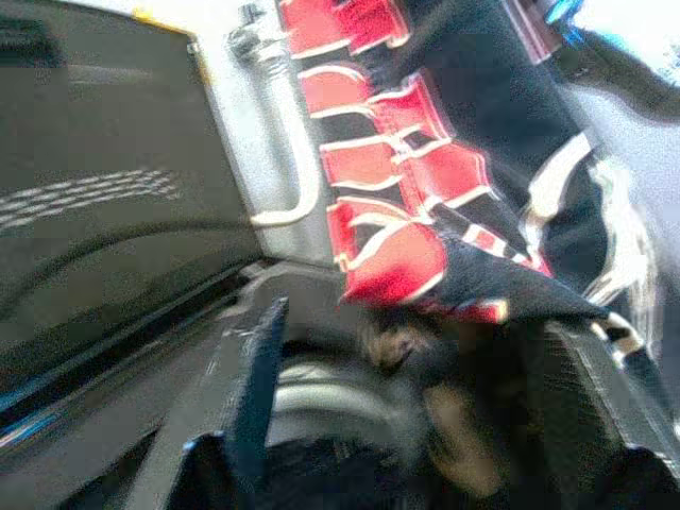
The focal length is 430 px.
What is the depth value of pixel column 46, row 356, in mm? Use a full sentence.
Pixel column 46, row 356 appears at a camera distance of 355 millimetres.

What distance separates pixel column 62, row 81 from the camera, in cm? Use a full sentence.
The range from the camera to pixel column 62, row 81 is 36.9 centimetres.

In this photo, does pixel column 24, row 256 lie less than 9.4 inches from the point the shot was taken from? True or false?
False.

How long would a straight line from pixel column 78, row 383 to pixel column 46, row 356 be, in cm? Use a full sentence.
Taking depth into account, pixel column 78, row 383 and pixel column 46, row 356 are 3.4 centimetres apart.

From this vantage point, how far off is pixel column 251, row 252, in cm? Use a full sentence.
Relative to the camera, pixel column 251, row 252 sits at a depth of 50.8 centimetres.

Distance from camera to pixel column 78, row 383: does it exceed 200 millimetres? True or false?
True.

